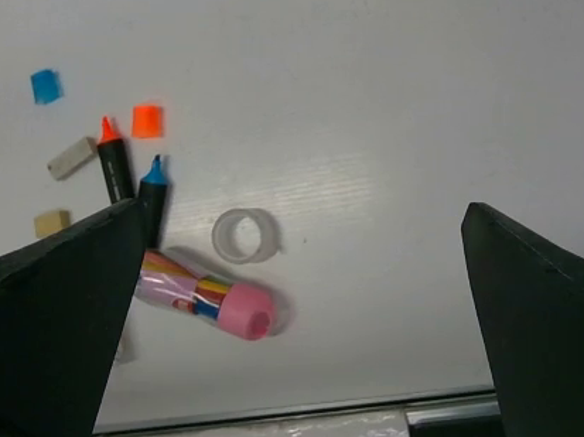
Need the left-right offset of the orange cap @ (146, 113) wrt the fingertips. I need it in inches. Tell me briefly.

Something like 6.6 inches to the left.

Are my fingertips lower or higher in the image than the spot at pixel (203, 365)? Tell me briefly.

In the image, the fingertips appear higher than the spot at pixel (203, 365).

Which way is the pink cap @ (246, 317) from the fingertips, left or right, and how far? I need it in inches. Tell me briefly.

2.3 inches to the left, roughly.

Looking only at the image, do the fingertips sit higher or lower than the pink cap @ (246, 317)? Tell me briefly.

The fingertips are higher in the image.

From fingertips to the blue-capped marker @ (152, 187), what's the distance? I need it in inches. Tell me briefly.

15.7 inches, roughly.

